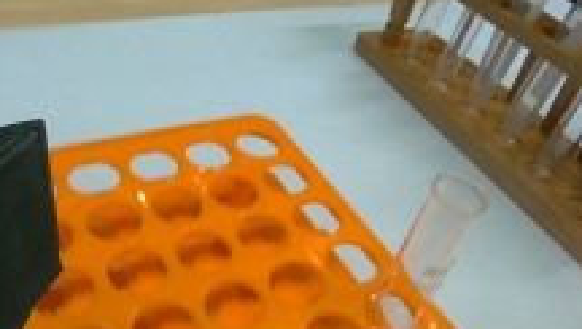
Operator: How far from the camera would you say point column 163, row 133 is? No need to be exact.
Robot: 23 centimeters
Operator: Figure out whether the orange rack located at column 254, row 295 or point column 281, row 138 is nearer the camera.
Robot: the orange rack located at column 254, row 295
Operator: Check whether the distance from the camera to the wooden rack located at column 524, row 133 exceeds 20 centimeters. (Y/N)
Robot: Y
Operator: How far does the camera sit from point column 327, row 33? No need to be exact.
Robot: 44 centimeters
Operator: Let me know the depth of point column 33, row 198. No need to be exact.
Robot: 8 centimeters
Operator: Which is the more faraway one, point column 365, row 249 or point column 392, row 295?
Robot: point column 365, row 249
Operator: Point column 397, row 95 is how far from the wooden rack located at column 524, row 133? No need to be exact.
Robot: 8 centimeters
